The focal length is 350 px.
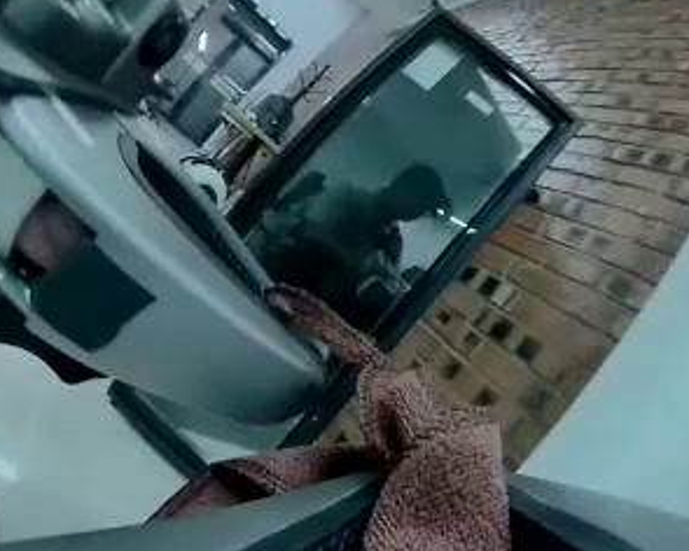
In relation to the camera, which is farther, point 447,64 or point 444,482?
point 447,64

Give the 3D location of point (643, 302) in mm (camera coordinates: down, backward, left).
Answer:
(37, -415, -452)

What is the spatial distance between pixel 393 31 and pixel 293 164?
341.7 centimetres

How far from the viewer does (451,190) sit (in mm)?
597

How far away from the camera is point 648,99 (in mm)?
596

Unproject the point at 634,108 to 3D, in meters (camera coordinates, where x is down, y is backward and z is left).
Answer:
(-0.418, -0.614, -0.655)

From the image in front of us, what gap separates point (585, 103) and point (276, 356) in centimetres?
103.8

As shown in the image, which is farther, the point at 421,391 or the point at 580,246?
the point at 580,246

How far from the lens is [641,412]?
8.2 centimetres

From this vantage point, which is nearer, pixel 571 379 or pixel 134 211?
pixel 134 211

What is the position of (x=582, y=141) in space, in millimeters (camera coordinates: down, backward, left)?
(-334, -686, -544)

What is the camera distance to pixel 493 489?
0.064 m

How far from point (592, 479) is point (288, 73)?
436.2 cm

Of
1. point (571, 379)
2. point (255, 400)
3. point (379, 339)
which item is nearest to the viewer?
point (255, 400)

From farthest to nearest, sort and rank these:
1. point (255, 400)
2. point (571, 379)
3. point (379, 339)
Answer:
point (379, 339)
point (571, 379)
point (255, 400)

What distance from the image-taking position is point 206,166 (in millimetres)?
1725

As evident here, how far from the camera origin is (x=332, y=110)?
629 millimetres

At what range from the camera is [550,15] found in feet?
3.968

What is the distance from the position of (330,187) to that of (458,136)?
9.86 inches

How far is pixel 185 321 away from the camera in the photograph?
0.239 ft

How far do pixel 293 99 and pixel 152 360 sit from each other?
378.6cm

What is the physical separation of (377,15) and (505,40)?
2539 mm

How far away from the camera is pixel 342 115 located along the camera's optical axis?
629 millimetres
